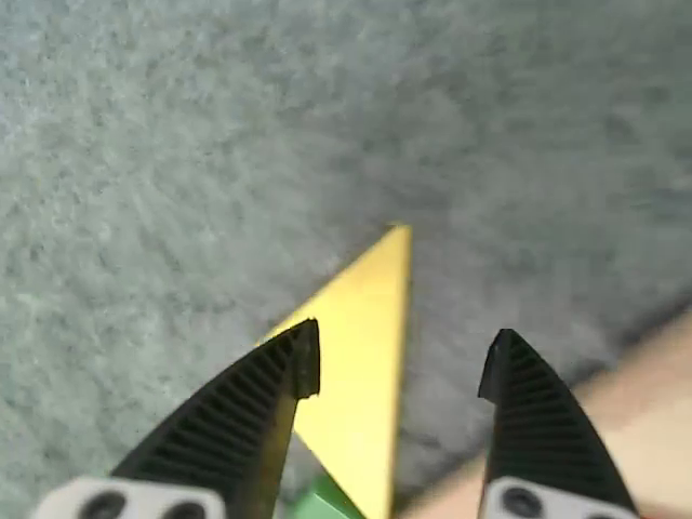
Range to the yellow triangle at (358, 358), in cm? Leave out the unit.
15.4
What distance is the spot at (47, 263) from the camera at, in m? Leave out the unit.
0.180
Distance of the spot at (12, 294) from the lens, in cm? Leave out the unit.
18.6
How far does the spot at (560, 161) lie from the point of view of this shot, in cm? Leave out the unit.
13.5
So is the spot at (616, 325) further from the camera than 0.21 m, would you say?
No.
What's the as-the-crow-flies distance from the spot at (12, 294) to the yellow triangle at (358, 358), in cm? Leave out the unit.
13.7
